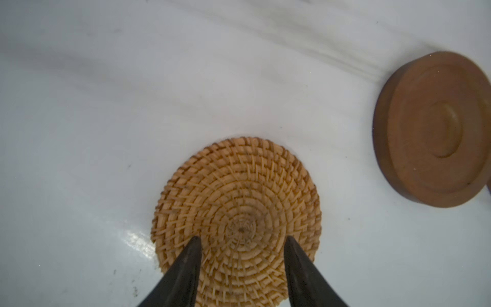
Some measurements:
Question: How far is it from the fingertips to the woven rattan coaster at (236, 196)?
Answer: 0.027 m

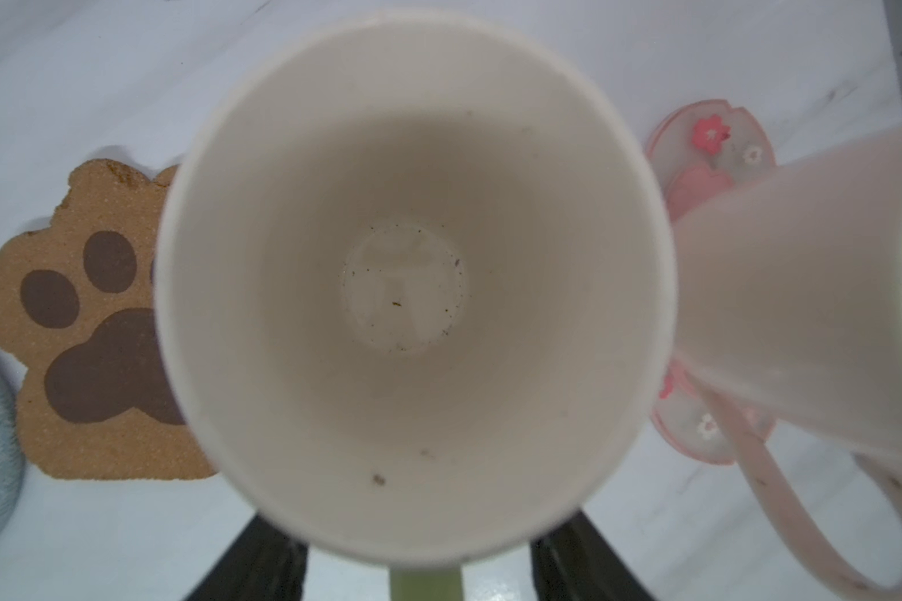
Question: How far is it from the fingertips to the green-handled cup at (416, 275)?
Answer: 0.081 m

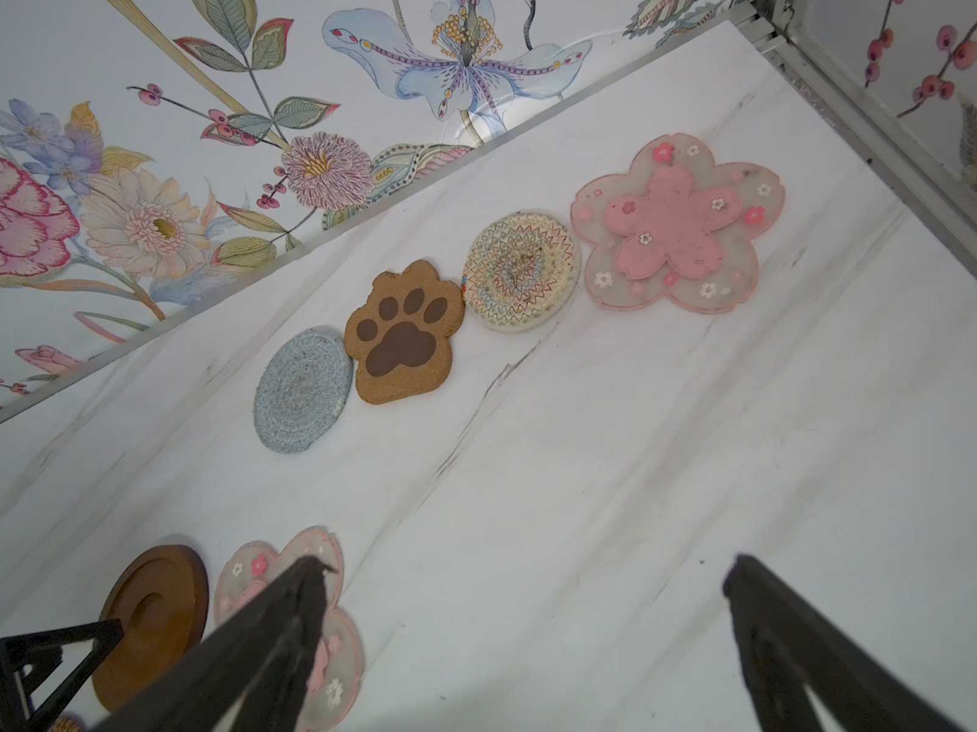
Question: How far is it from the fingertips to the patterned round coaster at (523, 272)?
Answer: 0.267 m

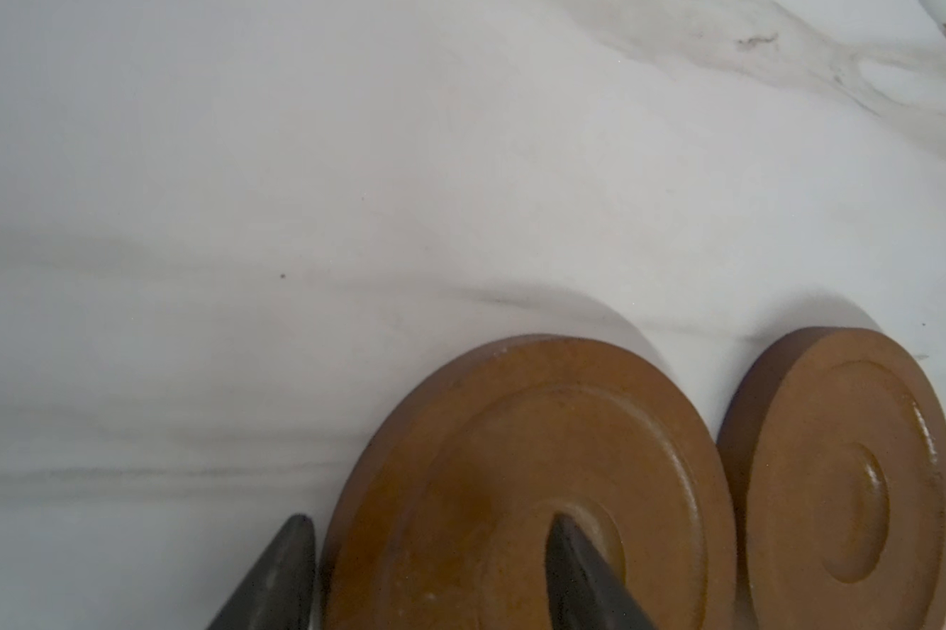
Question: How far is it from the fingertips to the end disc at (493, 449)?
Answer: 0.024 m

